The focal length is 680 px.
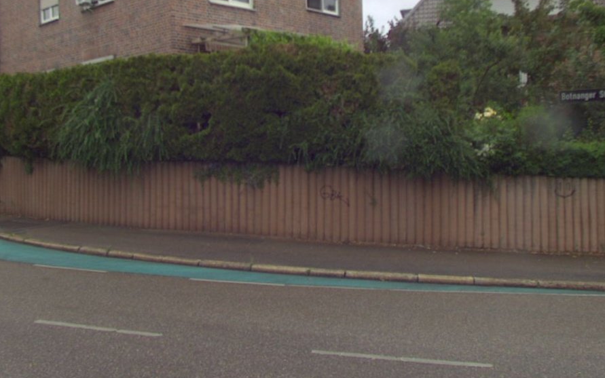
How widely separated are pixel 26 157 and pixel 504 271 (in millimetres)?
12440

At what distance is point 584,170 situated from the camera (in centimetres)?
1453

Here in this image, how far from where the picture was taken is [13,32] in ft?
77.3

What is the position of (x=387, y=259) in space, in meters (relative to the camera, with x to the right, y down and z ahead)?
(1.50, 1.22, 12.31)

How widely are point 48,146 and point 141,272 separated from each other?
285 inches

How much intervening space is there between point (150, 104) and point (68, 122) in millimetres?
2442

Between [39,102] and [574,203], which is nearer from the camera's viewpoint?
[574,203]

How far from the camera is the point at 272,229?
14.9 meters

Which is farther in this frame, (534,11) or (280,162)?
(534,11)

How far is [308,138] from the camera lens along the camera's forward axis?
47.0 feet

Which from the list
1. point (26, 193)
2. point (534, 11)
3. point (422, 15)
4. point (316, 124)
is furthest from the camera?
point (422, 15)

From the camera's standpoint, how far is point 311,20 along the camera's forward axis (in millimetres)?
21912

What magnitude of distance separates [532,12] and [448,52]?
13.8 meters

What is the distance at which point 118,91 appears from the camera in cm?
1520

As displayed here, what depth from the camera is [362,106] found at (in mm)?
14127

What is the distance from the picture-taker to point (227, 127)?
47.8ft

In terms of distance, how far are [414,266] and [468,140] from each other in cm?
394

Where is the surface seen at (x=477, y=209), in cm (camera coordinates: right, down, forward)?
(364, 40, 1451)

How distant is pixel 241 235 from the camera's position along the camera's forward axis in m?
15.1

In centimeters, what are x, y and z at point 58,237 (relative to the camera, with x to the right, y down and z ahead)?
(-544, 104, 1483)

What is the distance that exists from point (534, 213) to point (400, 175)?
9.50 ft

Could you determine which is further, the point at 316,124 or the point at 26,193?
the point at 26,193

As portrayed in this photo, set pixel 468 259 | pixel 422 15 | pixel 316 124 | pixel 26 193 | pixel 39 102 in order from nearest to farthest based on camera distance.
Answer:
pixel 468 259
pixel 316 124
pixel 39 102
pixel 26 193
pixel 422 15
